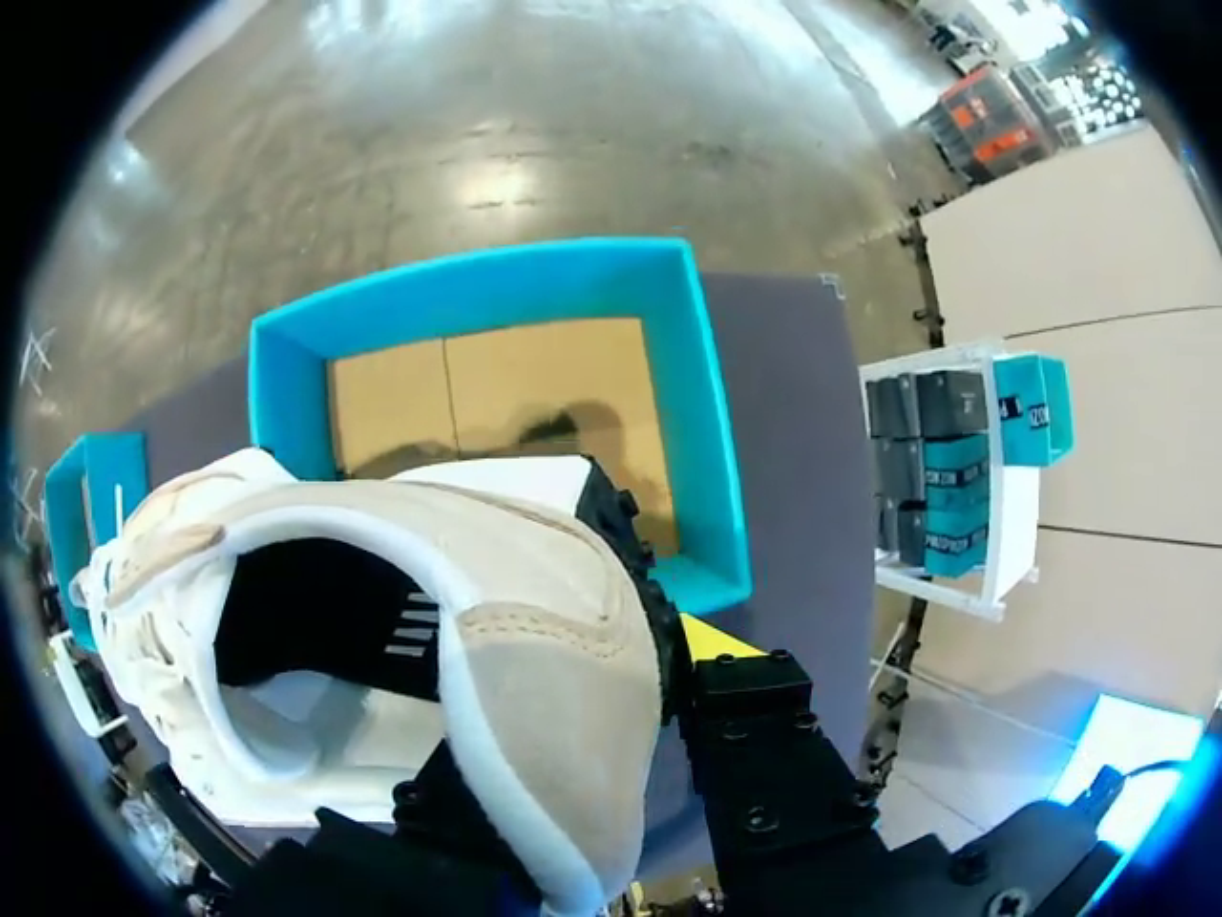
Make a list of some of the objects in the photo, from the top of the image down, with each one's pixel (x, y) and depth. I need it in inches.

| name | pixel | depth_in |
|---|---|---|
| teal open bin | [655, 281] | 13.3 |
| gray box | [951, 404] | 38.1 |
| teal box | [955, 470] | 38.4 |
| gray box | [911, 520] | 45.8 |
| gray box | [886, 520] | 50.8 |
| teal box | [955, 541] | 38.7 |

